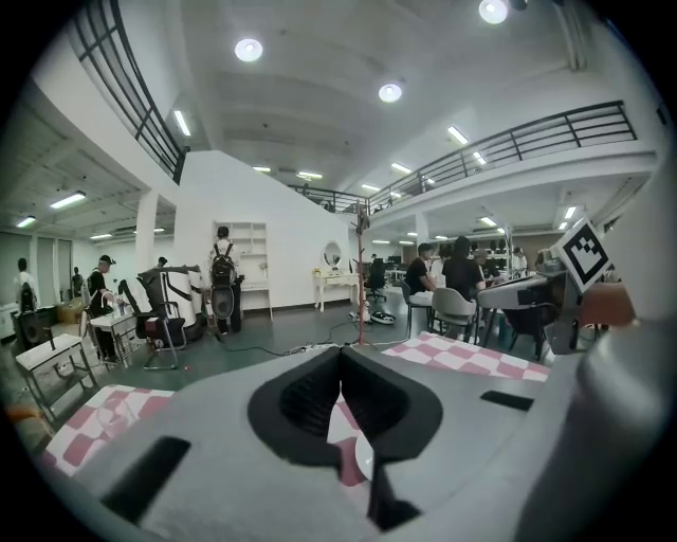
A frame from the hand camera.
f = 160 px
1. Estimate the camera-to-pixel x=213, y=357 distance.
approximately 1.45 meters
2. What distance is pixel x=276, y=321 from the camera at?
approximately 2.76 meters
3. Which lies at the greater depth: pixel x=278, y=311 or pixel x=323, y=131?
pixel x=323, y=131
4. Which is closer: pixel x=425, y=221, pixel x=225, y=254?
pixel x=225, y=254
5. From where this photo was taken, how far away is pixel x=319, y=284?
approximately 3.40 meters
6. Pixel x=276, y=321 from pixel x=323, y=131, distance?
approximately 6.34 meters
